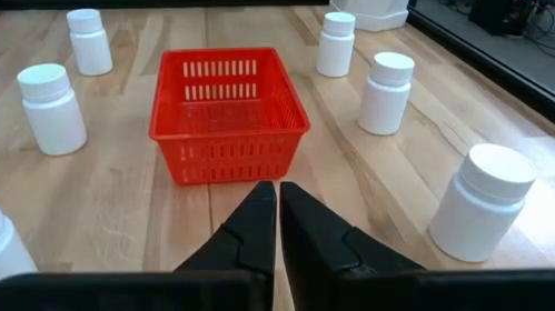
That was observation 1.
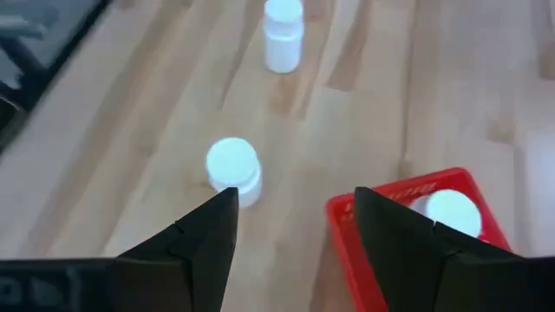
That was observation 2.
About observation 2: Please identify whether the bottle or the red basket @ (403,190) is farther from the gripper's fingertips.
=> the bottle
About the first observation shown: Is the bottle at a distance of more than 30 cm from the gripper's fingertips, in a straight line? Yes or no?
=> no
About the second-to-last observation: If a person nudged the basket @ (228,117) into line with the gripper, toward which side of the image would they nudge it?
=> right
